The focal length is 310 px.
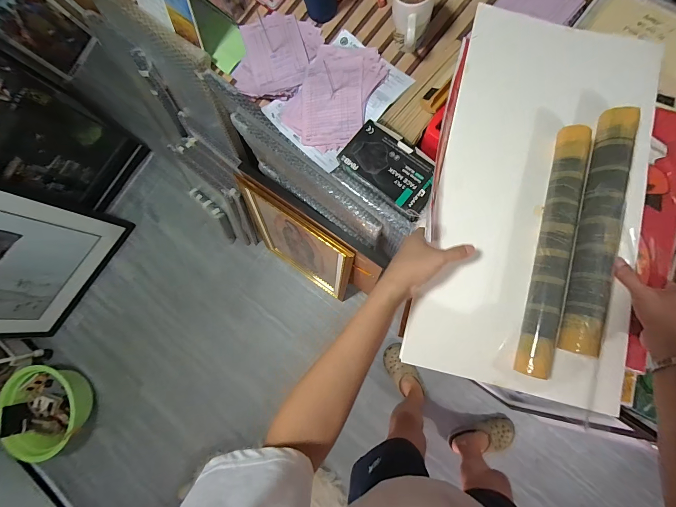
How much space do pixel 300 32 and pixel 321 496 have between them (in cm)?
159.5

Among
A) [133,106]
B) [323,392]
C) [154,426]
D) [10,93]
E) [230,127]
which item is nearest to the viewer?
[323,392]

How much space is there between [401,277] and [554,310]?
227 mm

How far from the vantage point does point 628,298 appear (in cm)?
44.4

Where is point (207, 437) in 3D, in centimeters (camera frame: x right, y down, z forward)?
(-53.8, 75.9, 126.7)

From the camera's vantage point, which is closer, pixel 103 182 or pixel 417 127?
pixel 417 127

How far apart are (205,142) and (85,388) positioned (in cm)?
126.4

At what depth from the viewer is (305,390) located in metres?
0.364

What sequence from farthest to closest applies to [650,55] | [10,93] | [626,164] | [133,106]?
[133,106] > [10,93] > [650,55] > [626,164]

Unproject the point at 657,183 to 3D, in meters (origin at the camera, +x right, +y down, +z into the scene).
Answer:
(0.502, -0.111, 0.482)

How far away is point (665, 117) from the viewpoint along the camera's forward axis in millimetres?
487

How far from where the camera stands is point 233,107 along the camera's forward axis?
796mm

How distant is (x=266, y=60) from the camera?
27.07 inches

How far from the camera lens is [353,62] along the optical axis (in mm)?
646

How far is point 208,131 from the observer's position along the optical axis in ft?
3.448

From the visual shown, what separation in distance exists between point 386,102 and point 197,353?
137.6 cm

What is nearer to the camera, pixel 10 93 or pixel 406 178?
pixel 406 178

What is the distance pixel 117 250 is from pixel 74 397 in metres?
0.685

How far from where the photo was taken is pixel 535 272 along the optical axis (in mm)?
448

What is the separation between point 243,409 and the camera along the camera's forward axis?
4.299 feet

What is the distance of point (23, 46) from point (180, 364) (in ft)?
5.823

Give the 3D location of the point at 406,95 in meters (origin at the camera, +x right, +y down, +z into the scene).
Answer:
(0.133, -0.308, 0.596)

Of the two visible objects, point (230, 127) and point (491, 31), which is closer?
point (491, 31)
